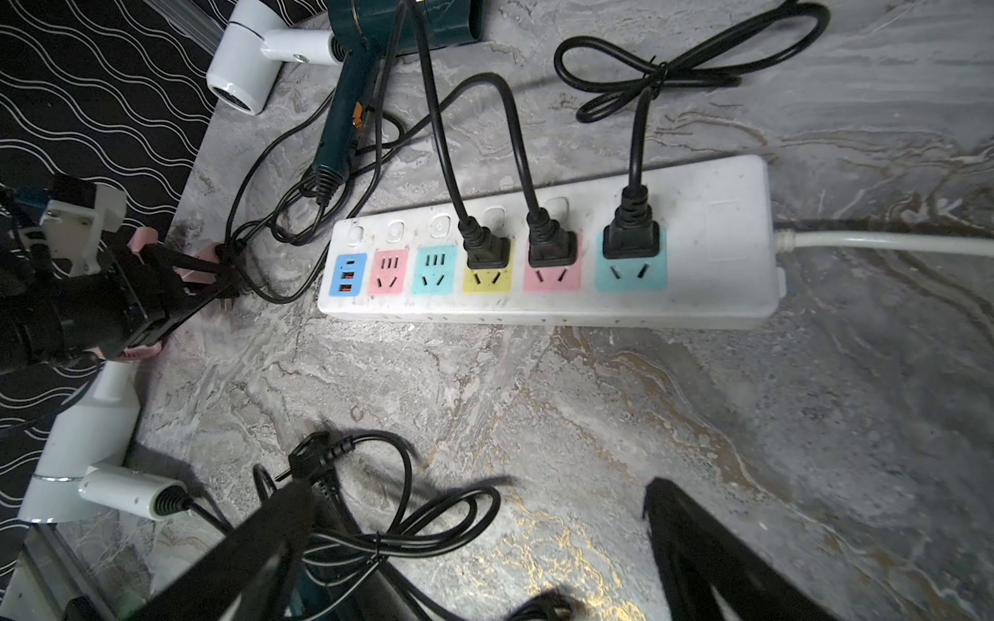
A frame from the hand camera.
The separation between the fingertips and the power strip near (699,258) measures 6 in.
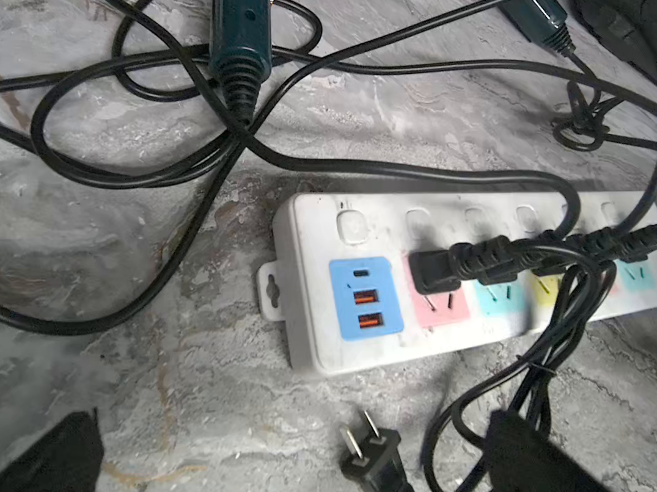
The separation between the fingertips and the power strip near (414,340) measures 4 in.
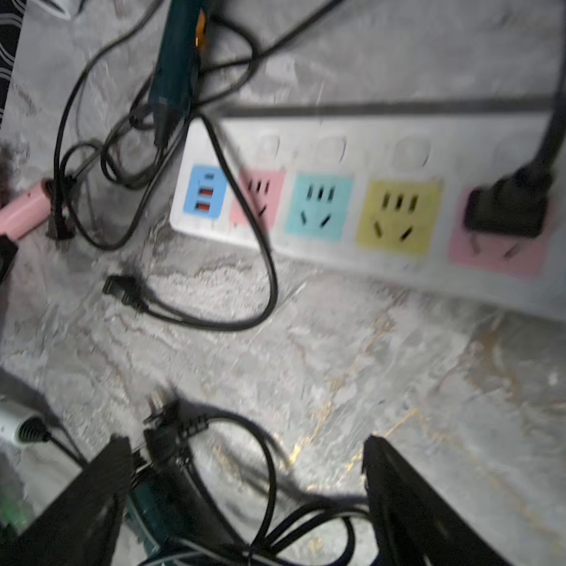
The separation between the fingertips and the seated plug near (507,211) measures 5 in.
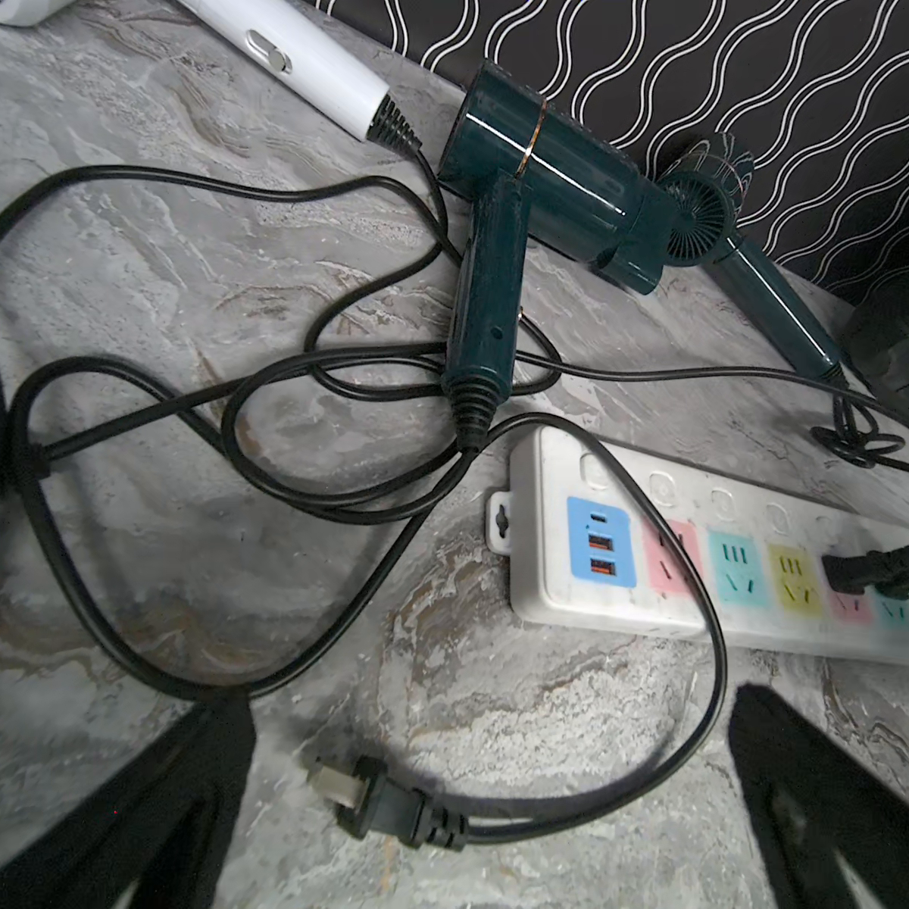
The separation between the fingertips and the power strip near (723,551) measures 8 in.
